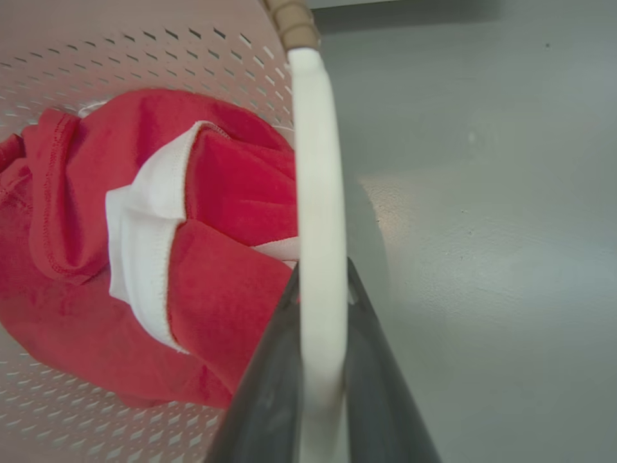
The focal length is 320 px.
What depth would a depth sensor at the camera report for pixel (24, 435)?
7.0 inches
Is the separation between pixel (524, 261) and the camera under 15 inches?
Yes
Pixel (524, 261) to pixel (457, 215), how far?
2.0 inches
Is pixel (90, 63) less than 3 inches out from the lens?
No
